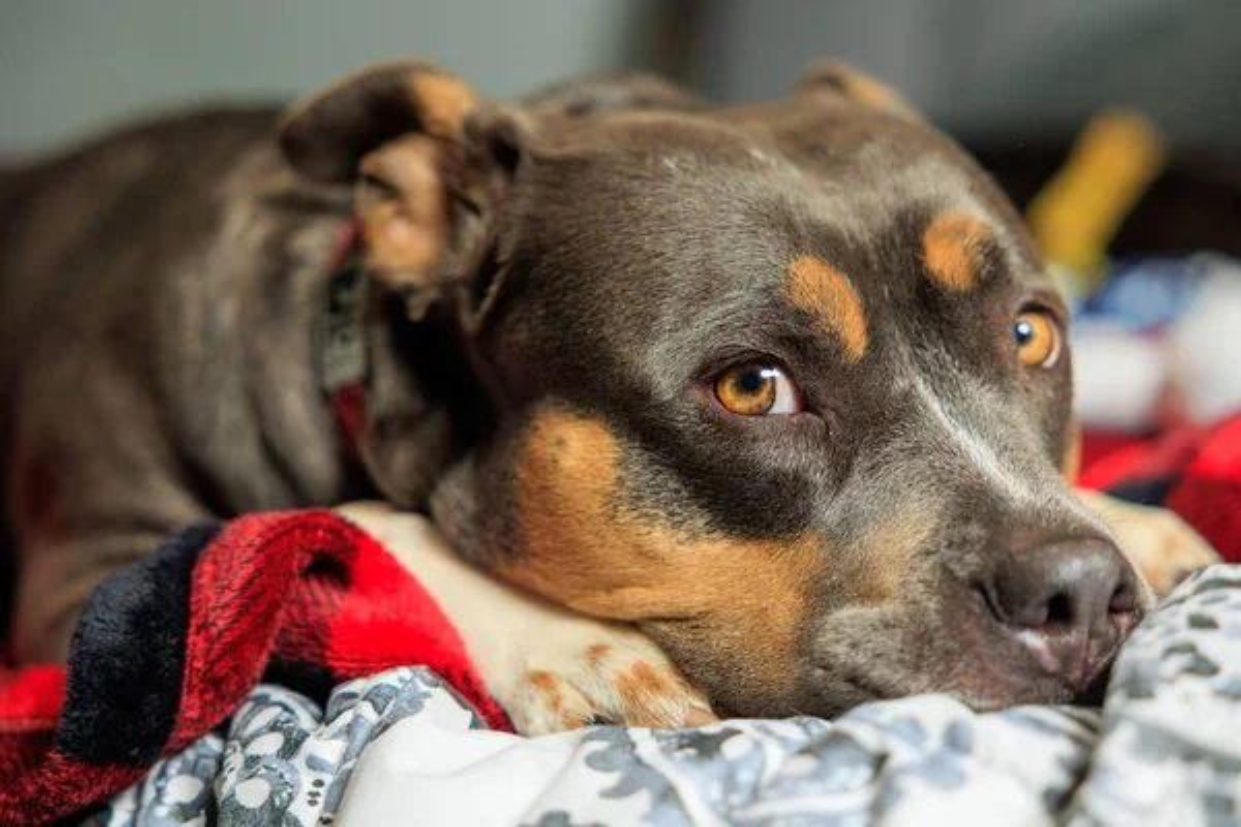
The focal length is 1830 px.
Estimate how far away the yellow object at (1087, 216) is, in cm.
100.5
